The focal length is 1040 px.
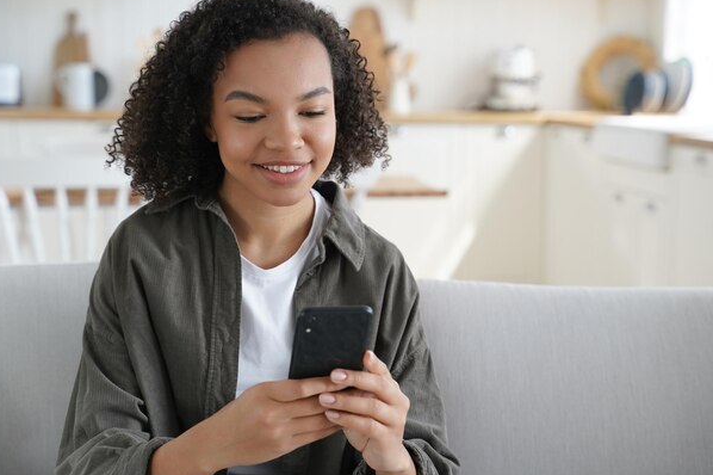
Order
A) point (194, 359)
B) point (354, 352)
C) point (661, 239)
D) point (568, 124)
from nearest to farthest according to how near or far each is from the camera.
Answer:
point (354, 352) < point (194, 359) < point (661, 239) < point (568, 124)

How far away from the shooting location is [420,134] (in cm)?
498

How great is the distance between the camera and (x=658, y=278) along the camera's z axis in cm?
375

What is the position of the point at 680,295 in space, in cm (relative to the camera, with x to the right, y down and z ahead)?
(49, 9, 157)

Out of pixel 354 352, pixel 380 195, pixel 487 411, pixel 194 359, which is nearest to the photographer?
pixel 354 352

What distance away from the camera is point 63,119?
4.79 meters

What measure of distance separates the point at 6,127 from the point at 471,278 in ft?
7.66

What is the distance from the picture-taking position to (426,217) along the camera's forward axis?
5.17 meters

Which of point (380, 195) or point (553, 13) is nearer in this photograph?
point (380, 195)

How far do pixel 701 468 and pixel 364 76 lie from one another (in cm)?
74

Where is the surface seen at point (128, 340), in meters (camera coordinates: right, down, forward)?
(-0.27, 0.12, 1.22)

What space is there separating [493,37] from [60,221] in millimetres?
3455

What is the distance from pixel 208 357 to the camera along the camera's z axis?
48.6 inches

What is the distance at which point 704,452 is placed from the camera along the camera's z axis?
1.49 meters

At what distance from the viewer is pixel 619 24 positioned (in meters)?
5.48

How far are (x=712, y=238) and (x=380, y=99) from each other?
2.05 metres

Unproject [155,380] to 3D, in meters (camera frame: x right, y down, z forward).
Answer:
(-0.24, 0.17, 1.24)

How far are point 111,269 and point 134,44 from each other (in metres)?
4.27

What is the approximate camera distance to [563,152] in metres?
4.79

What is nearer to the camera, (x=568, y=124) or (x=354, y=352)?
(x=354, y=352)

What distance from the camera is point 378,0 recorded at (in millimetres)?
5395

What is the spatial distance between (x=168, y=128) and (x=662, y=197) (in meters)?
2.76

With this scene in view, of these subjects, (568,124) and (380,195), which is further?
(568,124)
